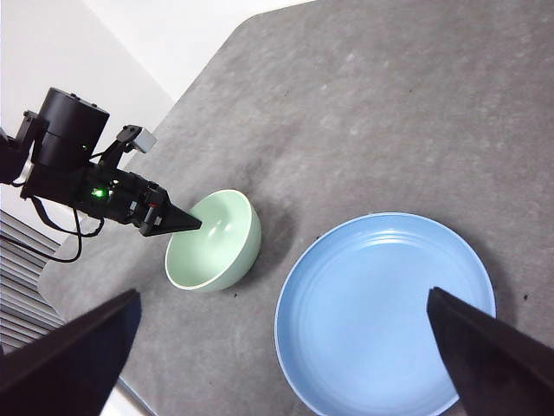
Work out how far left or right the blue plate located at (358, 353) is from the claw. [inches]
Should be 2.6 in right.
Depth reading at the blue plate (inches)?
The camera is 13.8 in from the blue plate.
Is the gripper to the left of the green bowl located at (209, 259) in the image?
No
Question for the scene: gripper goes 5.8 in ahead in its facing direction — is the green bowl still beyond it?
Yes
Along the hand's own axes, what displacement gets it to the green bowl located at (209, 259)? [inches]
Go 3.9 in left, 7.1 in down and 13.9 in forward.
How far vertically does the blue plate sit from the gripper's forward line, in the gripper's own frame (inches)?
A correction of 7.0 in down.
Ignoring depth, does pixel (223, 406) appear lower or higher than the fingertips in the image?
In the image, pixel (223, 406) appears lower than the fingertips.
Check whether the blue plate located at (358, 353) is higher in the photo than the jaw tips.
No.
